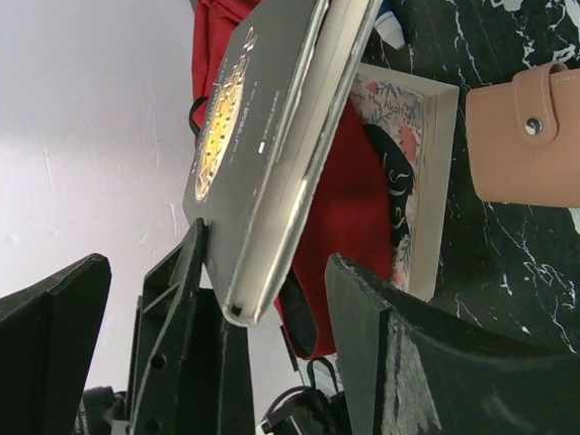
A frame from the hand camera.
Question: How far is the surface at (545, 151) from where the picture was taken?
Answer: 26.1 cm or so.

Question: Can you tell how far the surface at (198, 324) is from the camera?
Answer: It's roughly 27.3 cm from the lens.

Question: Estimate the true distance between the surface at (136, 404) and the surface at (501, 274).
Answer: approx 27.3 cm

